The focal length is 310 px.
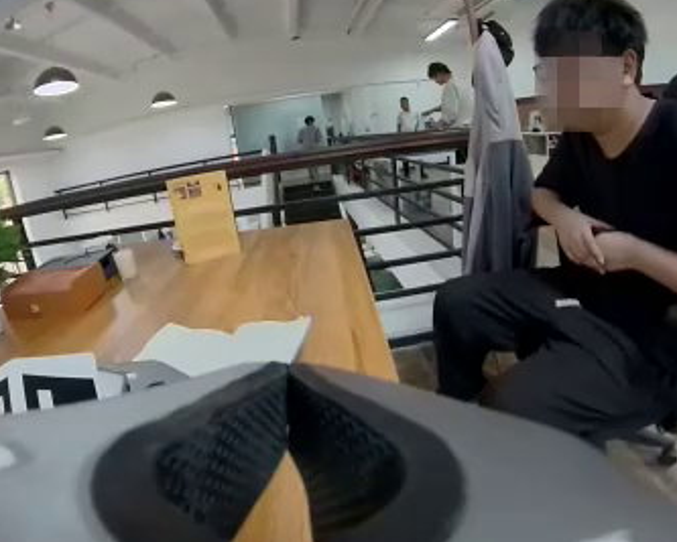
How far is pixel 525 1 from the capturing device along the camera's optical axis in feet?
11.53

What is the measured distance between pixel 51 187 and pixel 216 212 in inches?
290.76

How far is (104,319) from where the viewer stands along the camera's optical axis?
538 millimetres

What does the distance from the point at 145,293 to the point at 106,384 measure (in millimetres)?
565

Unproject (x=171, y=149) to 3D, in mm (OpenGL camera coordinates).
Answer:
(-3447, 2462, -5377)

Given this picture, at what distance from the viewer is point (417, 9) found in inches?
176.87

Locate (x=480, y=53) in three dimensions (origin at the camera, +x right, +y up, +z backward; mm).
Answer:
(515, 710, -848)

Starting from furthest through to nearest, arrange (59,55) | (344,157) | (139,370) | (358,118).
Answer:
1. (358,118)
2. (59,55)
3. (344,157)
4. (139,370)

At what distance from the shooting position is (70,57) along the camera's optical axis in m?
3.10

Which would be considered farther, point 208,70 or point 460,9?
point 208,70

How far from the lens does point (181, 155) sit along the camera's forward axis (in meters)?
5.50

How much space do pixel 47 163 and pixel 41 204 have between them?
20.464 ft

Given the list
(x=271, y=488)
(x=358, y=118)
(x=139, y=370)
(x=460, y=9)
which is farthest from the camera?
(x=358, y=118)

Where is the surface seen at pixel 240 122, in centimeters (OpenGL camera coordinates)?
(-202.1, 309.8, -567.5)

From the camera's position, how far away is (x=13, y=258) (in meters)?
0.47

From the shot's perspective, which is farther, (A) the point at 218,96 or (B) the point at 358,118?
(B) the point at 358,118

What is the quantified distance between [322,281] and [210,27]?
6106 mm

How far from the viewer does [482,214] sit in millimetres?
1093

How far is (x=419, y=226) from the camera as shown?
1470 mm

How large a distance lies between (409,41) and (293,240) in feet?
22.22

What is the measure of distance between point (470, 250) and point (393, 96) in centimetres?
595.7

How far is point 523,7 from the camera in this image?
3.62 meters

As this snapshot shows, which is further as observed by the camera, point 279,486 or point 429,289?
point 429,289
